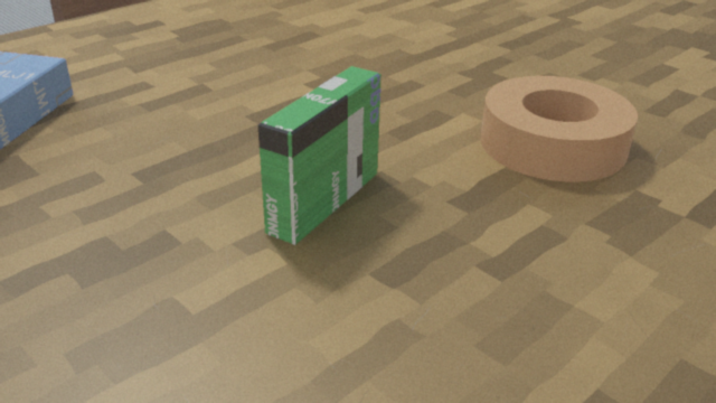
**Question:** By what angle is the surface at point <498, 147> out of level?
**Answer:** 90 deg.

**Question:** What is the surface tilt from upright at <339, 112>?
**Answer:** 0 deg.

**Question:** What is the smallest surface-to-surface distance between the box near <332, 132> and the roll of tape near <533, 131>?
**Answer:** 2 inches.

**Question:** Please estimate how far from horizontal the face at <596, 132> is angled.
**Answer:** 0 deg.

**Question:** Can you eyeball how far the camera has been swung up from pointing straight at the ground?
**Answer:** 57 deg.

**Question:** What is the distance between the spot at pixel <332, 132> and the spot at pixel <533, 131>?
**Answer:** 3 inches.

